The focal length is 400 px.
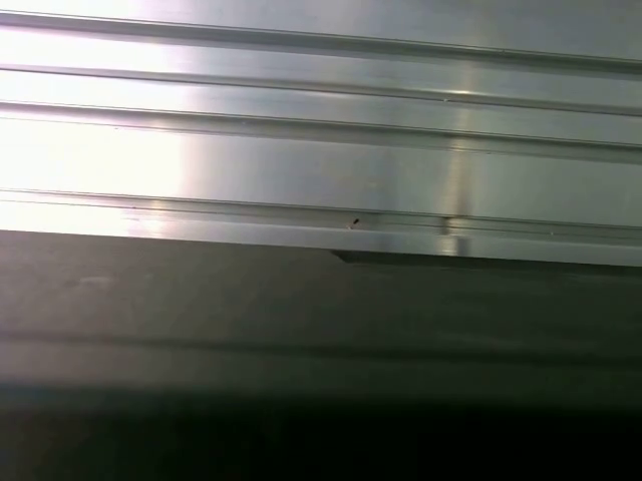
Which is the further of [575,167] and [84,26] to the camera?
[575,167]

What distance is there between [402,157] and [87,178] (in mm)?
156

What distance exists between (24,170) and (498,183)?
0.772ft

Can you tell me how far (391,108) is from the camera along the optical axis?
0.192 metres

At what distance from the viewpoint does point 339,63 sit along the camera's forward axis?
18.6cm

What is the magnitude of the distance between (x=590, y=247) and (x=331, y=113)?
15.1 centimetres

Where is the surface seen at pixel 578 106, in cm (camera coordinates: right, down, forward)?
(12.7, -6.9, 19.3)

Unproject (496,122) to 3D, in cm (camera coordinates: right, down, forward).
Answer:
(8.7, -6.1, 19.4)

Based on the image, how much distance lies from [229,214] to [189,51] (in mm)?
79

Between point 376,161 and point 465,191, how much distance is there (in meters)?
0.048

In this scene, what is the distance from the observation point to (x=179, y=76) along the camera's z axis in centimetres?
18.7

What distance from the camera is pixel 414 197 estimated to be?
0.657ft

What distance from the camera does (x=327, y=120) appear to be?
19.2 cm

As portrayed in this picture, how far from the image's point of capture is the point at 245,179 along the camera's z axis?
195 millimetres

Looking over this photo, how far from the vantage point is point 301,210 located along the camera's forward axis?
0.207 meters

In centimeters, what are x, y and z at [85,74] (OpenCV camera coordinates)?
(-11.0, -8.1, 18.5)

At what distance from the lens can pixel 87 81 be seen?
0.186 metres

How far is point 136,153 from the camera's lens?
192 mm

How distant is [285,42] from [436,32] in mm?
71
